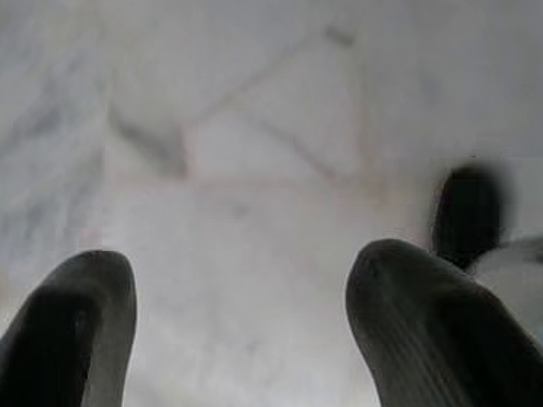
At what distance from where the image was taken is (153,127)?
675 mm

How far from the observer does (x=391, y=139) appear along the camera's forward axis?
25.72 inches

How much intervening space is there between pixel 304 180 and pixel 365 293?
0.56m

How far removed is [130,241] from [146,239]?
20 mm

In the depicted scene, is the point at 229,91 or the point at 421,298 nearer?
the point at 421,298

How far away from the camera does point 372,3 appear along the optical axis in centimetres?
65.6

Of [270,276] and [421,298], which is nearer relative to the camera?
[421,298]

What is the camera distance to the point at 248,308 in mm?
666

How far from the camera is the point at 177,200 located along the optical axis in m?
0.67

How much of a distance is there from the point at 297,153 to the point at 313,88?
73 millimetres

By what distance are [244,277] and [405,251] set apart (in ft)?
1.89

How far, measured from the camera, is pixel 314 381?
660mm

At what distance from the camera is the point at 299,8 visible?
0.66 meters

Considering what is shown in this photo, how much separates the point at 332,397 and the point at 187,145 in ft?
1.06

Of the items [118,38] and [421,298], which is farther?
[118,38]

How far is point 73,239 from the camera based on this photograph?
688 mm

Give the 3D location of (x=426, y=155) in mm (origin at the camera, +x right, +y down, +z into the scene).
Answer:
(162, -49, 650)

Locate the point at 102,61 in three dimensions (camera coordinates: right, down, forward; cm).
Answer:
(-19.9, -16.6, 68.7)

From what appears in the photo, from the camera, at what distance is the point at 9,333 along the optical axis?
2.62 inches

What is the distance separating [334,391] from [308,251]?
0.16 m

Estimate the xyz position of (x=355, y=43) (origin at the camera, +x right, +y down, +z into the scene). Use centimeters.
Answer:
(8.8, -17.1, 65.6)
